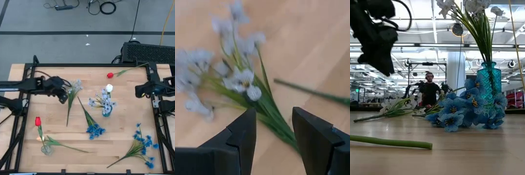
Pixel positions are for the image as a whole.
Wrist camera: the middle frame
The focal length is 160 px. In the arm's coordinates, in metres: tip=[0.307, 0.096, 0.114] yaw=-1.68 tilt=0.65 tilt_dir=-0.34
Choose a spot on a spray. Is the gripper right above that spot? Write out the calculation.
Spray: at (224, 77)
Spot straight below the gripper: (252, 125)
Gap right in the image ~ -0.042 m
Gap up in the image ~ 0.066 m
Image right, in the arm's axes = (cos(yaw), sin(yaw)) = (cos(-1.68), sin(-1.68)) = (-0.109, -0.994)
Image up, in the arm's axes = (-sin(yaw), cos(yaw)) = (0.994, -0.109)
Move = gap right * image right + gap up * image up = -0.042 * (-0.109, -0.994) + 0.066 * (0.994, -0.109) = (0.070, 0.035) m
Goal = tip + move = (0.307, 0.096) + (0.070, 0.035) = (0.377, 0.131) m
Distance to move = sqrt(0.070**2 + 0.035**2) = 0.078 m
Lined up (within 0.02 m)? 0.078 >= 0.02, so no
